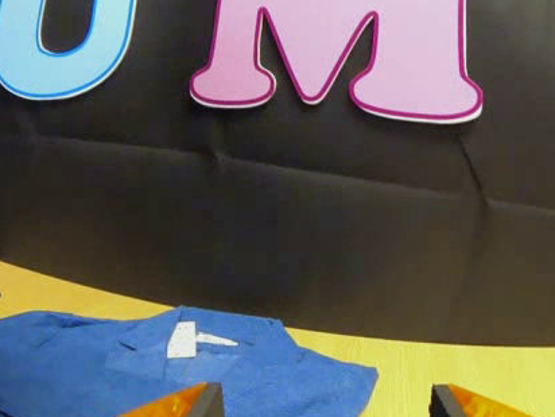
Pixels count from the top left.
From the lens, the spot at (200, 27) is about 48.6 centimeters away.
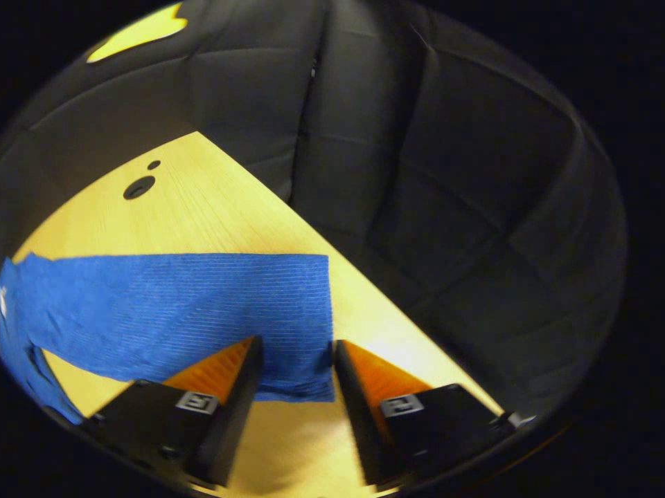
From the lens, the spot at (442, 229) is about 45.2 centimeters away.
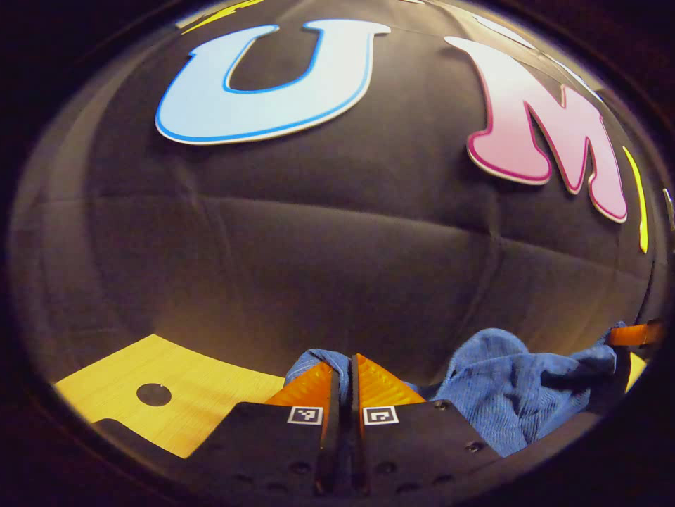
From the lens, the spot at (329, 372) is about 10.3 centimeters away.
